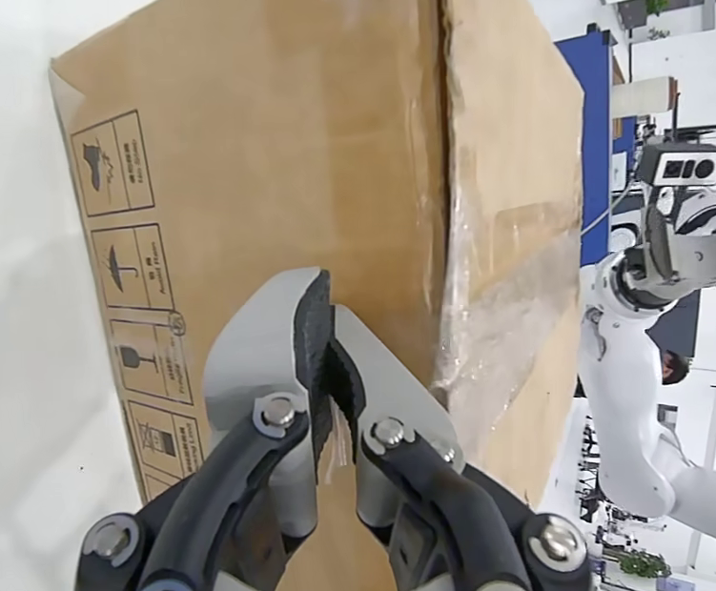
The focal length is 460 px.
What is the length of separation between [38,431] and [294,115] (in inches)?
6.21

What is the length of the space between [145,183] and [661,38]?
8091 mm

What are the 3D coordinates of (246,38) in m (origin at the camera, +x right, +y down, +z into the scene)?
(-0.031, -0.073, 0.128)

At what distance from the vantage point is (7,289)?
0.162 metres

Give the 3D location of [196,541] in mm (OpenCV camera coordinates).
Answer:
(-24, 36, 64)

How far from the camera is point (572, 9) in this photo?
5203mm

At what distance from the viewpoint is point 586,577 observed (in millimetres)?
66

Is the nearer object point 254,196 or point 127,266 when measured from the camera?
point 254,196

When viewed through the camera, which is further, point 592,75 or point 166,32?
point 592,75

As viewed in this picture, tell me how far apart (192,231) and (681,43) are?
805.6 centimetres

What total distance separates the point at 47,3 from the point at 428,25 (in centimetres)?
16.3

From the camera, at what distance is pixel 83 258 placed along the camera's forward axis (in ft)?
0.614

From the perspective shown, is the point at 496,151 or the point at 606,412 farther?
the point at 606,412

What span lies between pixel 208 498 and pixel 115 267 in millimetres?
142

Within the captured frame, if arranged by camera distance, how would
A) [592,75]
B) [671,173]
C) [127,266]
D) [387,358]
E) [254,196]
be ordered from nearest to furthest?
1. [387,358]
2. [254,196]
3. [127,266]
4. [671,173]
5. [592,75]

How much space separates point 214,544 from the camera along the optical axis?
2.54 inches

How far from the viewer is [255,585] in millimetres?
76

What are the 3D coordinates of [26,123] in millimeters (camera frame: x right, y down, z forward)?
(-128, -67, 168)

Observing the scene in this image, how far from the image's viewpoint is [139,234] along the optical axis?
170 mm

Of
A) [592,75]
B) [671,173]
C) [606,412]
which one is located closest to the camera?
[671,173]

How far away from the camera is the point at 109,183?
0.564 ft

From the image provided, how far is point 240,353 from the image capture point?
0.313 feet

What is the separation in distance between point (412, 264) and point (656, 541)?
716.9 cm
